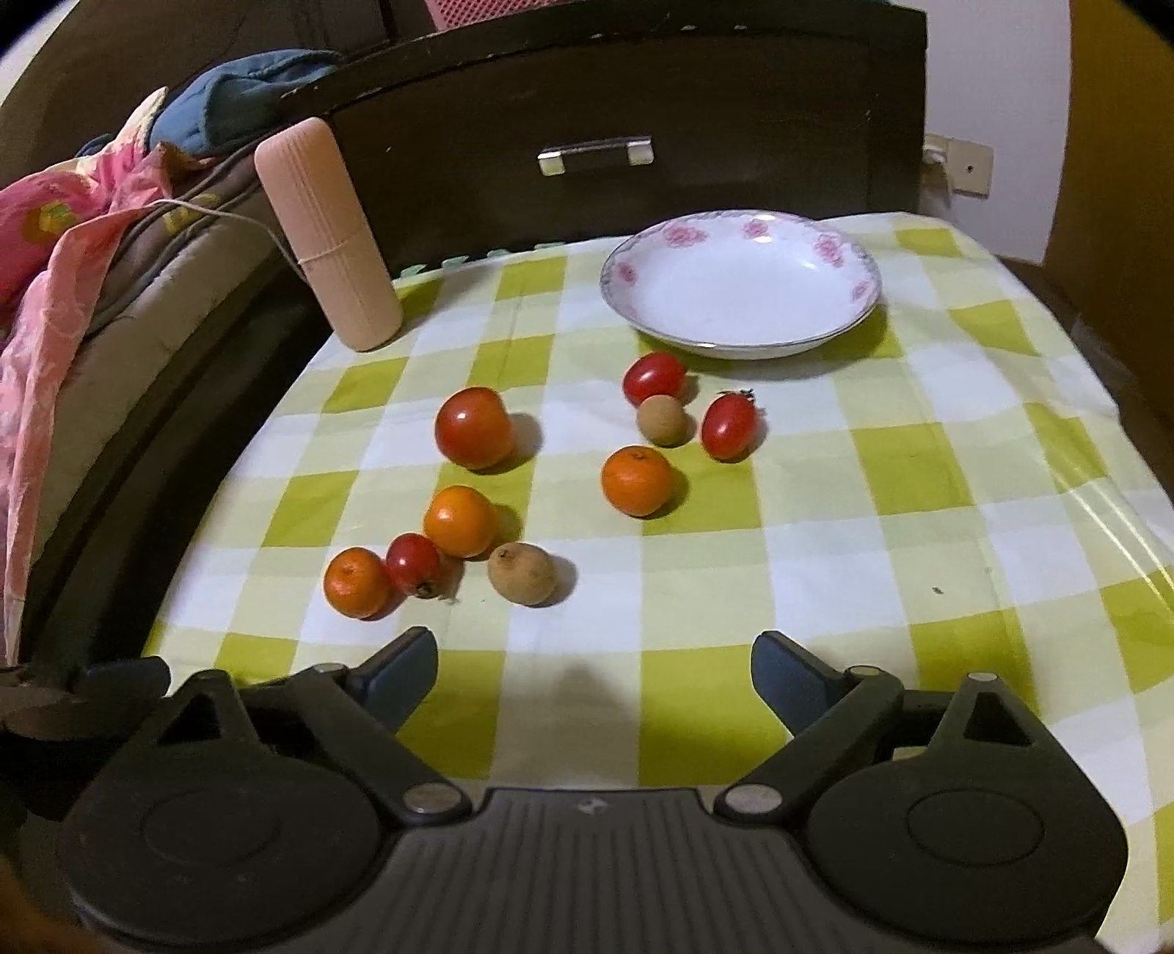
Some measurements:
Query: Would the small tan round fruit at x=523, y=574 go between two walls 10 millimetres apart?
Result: no
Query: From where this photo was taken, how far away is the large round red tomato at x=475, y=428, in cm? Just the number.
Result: 27.1
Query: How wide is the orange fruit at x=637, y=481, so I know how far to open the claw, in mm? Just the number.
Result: 33
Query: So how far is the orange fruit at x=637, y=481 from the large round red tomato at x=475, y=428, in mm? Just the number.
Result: 89
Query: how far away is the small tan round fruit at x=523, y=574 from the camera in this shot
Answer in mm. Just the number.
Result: 222
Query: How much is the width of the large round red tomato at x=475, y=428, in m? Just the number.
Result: 0.040
